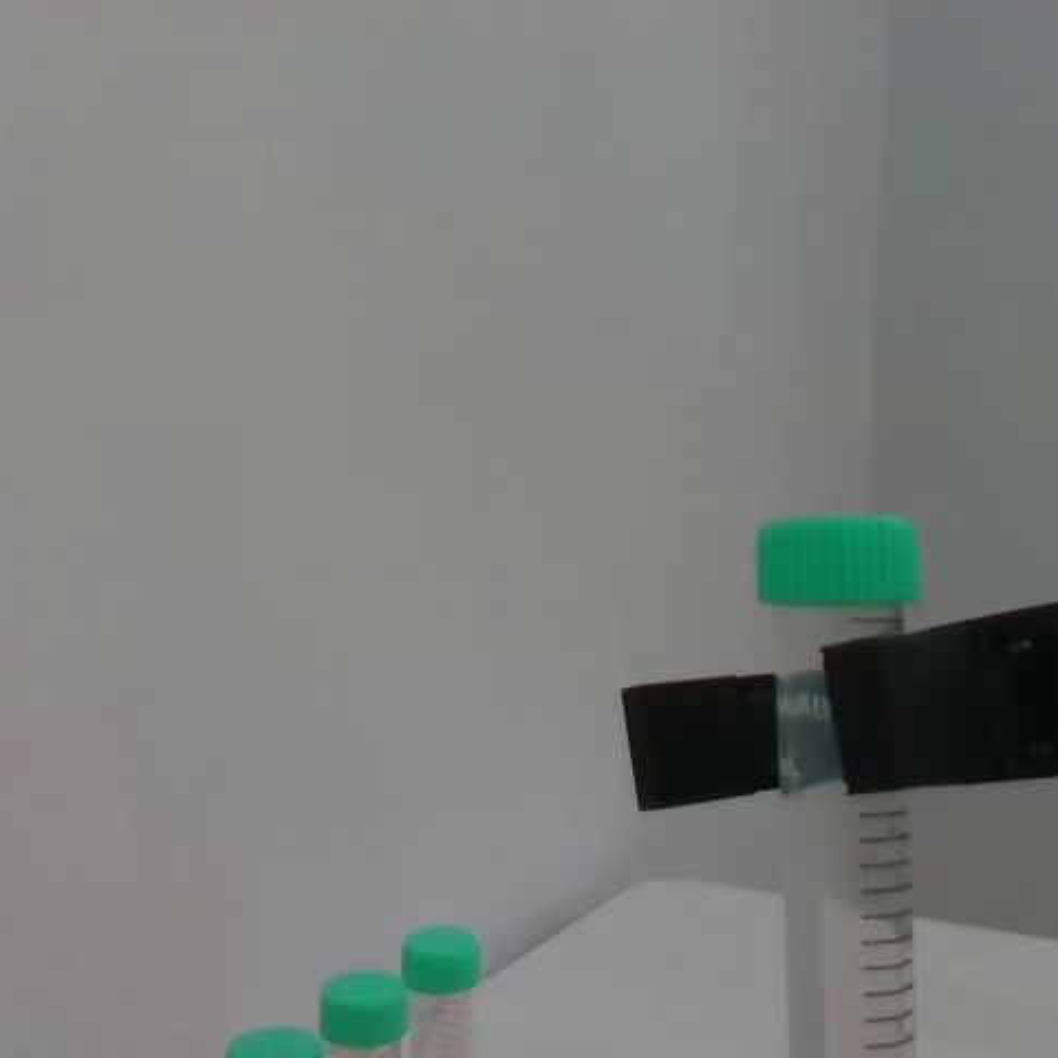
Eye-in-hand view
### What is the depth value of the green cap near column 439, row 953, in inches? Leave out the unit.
14.6

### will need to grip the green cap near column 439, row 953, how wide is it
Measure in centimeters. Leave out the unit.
2.2

